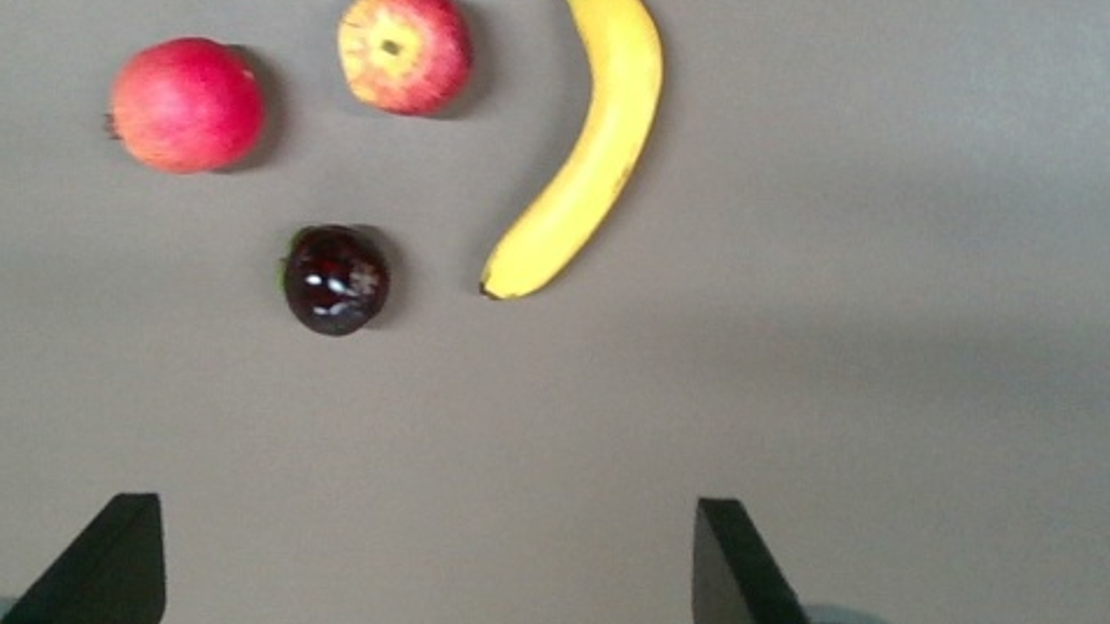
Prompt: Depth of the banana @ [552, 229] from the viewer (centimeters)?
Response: 48.0 centimeters

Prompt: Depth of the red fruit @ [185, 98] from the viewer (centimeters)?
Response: 47.0 centimeters

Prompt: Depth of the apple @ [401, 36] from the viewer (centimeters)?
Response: 45.4 centimeters

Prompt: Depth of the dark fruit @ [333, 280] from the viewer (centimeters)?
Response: 48.7 centimeters

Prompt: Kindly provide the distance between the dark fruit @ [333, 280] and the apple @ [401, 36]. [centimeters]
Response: 13.6 centimeters

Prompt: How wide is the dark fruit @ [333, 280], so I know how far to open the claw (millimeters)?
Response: 59 millimeters

